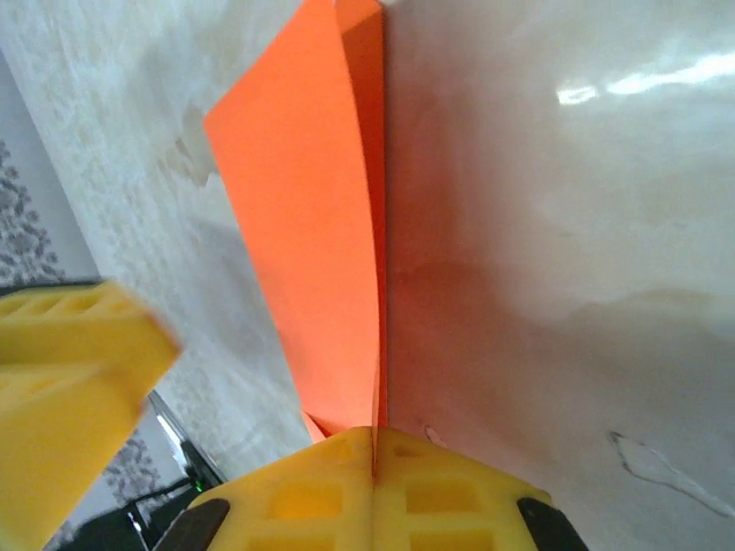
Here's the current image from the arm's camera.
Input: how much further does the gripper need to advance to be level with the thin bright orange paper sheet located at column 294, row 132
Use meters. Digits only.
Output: 0.042
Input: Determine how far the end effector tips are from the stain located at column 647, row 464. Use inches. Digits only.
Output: 1.9
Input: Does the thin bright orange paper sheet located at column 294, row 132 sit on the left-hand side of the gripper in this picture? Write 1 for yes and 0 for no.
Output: 1
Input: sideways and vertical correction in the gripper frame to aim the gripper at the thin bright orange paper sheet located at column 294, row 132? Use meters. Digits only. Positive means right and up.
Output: -0.018, 0.058
